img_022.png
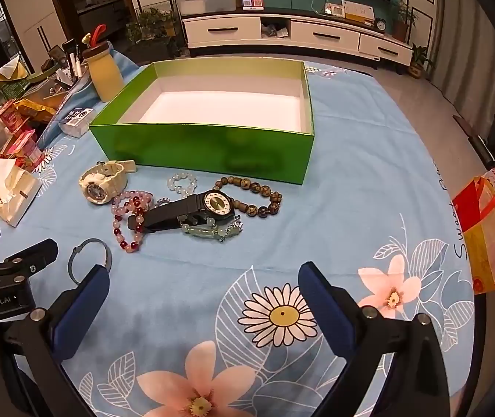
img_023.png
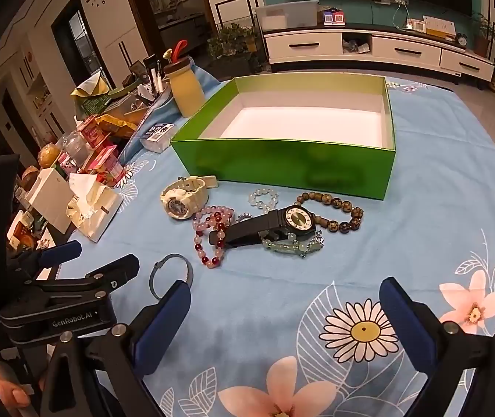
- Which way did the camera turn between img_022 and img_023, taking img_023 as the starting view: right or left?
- right
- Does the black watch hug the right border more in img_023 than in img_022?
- yes
